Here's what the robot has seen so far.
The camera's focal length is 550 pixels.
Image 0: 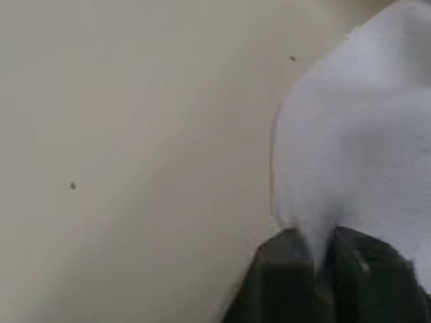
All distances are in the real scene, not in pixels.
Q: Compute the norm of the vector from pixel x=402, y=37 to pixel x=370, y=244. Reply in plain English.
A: About 4.7 centimeters, straight-line.
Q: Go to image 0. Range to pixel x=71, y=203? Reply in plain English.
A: 10.8 centimeters from the camera.
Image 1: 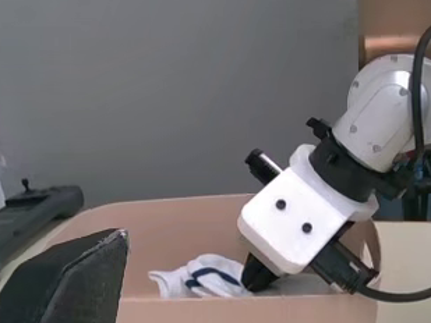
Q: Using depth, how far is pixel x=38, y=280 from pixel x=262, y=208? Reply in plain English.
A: About 22.9 centimeters apart.
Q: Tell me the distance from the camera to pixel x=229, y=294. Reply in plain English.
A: 36.6 centimeters, roughly.
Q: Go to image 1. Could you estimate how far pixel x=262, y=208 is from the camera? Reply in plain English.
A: That's 29.9 centimeters.
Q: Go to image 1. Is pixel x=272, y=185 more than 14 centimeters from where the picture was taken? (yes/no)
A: yes
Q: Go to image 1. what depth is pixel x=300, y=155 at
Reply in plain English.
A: It's roughly 32.3 centimeters from the lens.
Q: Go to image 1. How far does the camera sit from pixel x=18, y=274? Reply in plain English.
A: The camera is 7.7 centimeters from pixel x=18, y=274.
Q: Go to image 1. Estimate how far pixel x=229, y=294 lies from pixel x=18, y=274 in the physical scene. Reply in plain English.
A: About 29.9 centimeters apart.
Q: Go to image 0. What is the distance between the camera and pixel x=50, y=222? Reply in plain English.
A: Close to 10.7 centimeters.
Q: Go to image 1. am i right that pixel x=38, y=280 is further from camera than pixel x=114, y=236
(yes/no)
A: no
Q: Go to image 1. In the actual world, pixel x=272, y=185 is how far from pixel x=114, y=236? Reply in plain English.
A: Around 21.5 centimeters, point to point.
